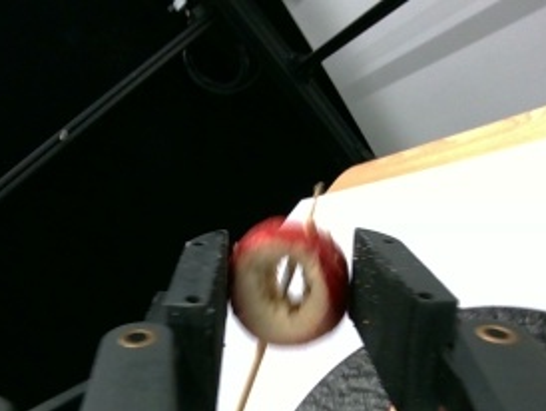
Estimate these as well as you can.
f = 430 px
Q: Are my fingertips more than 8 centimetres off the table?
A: Yep
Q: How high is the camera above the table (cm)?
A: It's 19.6 centimetres up.
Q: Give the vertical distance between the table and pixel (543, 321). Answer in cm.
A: It's 2.1 centimetres up.
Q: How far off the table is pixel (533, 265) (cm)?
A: It's 0.0 centimetres up.
